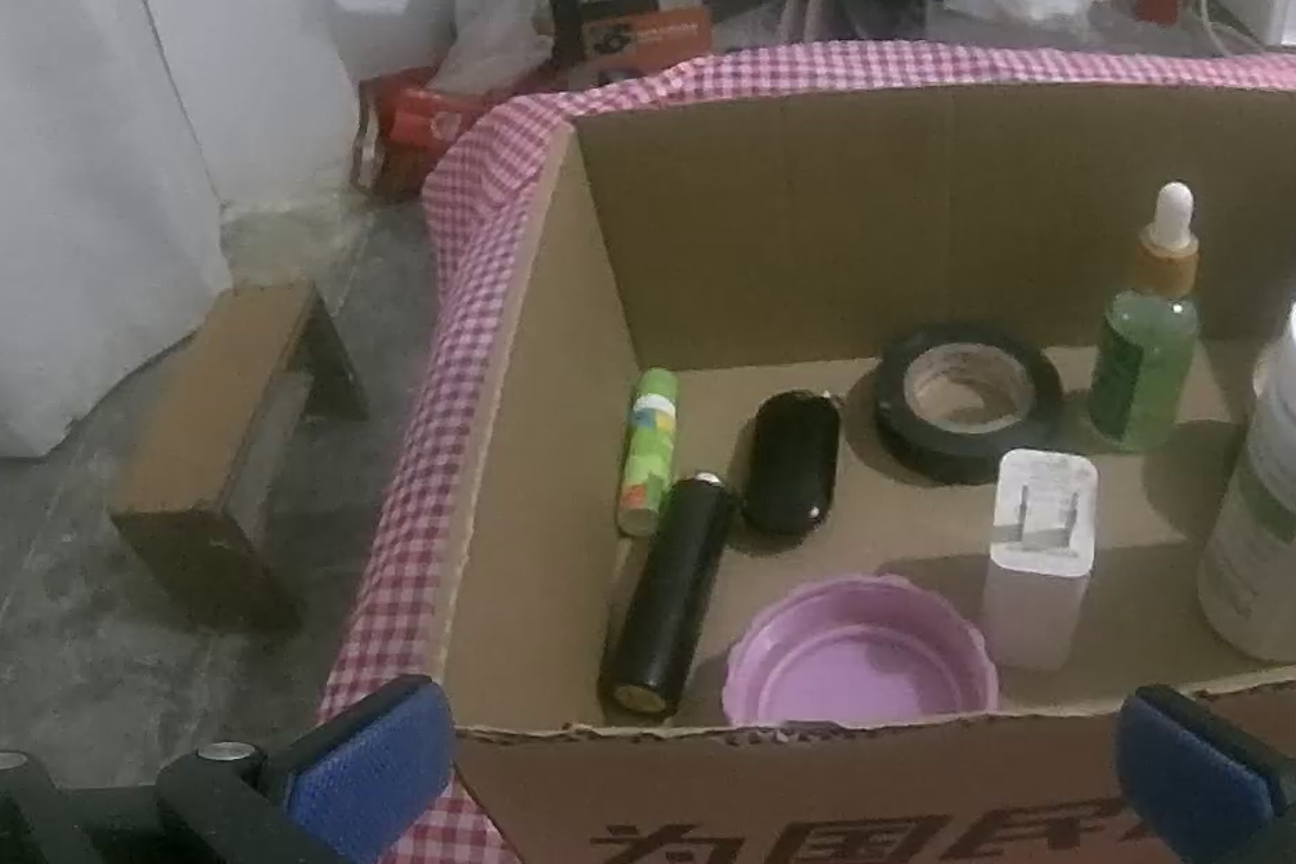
What's the 3D distance the tape roll at x=969, y=402 to the green dropper bottle at x=1149, y=353? Tell me briefly. Around 7.1 cm.
What's the 3D distance the black cylinder at x=665, y=596 to the small wooden stool at x=229, y=450? Tell me briefly. Around 68.1 cm.
What's the 3D distance the black case at x=789, y=464 to the green tube at x=647, y=450? Tell me briefly. Around 4.8 cm.
What's the 3D distance the purple lid at x=859, y=658 to the white charger at x=1039, y=561? Tell me briefly. Around 6.4 cm.
